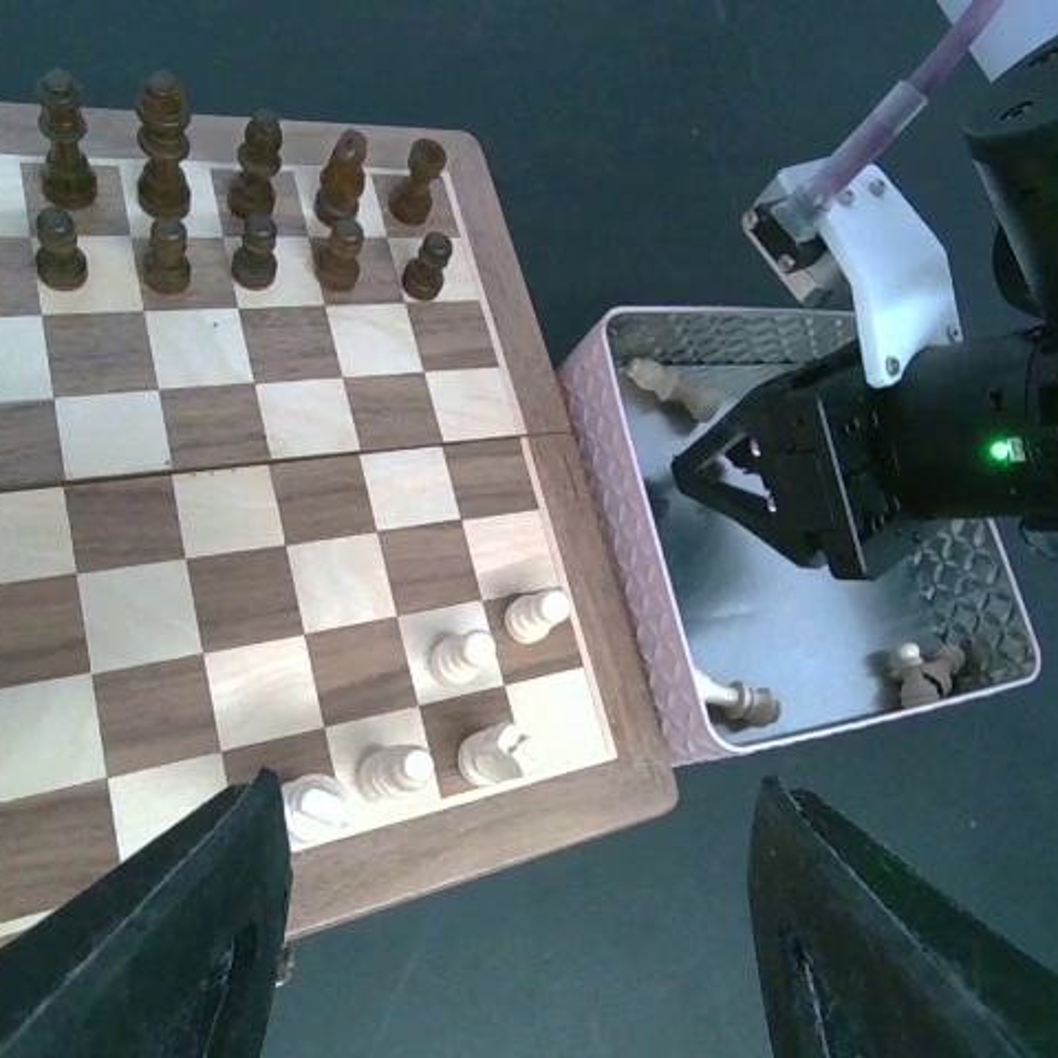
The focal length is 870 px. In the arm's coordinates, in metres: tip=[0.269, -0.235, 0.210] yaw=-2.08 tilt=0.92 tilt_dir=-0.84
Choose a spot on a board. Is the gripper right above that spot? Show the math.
Board: pixel (148, 549)
Going straight down, the gripper lands at: (286, 873)
Error right in the picture ≈ -0.052 m
Error up in the picture ≈ 0.090 m
Picture right, in the arm's axes = (cos(yaw), sin(yaw)) = (cos(-2.08), sin(-2.08)) = (-0.487, -0.873)
Picture up, in the arm's axes = (-sin(yaw), cos(yaw)) = (0.873, -0.487)
Move = error right × picture right + error up × picture up = -0.052 × (-0.487, -0.873) + 0.090 × (0.873, -0.487) = (0.104, 0.002) m
New position = tip + move = (0.269, -0.235) + (0.104, 0.002) = (0.373, -0.233) m
Distance to move = √(0.104² + 0.002²) = 0.104 m
Lined up (within 0.02 m)? 0.104 ≥ 0.02, so no
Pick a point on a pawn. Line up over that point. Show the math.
Pawn: pixel (422, 276)
Going straight down, the gripper lands at: (286, 873)
Error right in the picture ≈ 0.024 m
Error up in the picture ≈ 0.206 m
Picture right, in the arm's axes = (cos(yaw), sin(yaw)) = (cos(-2.08), sin(-2.08)) = (-0.487, -0.873)
Picture up, in the arm's axes = (-sin(yaw), cos(yaw)) = (0.873, -0.487)
Move = error right × picture right + error up × picture up = 0.024 × (-0.487, -0.873) + 0.206 × (0.873, -0.487) = (0.168, -0.121) m
New position = tip + move = (0.269, -0.235) + (0.168, -0.121) = (0.437, -0.356) m
Distance to move = √(0.168² + (-0.121)²) = 0.207 m
Lined up before moving (within 0.02 m)? 0.207 ≥ 0.02, so no
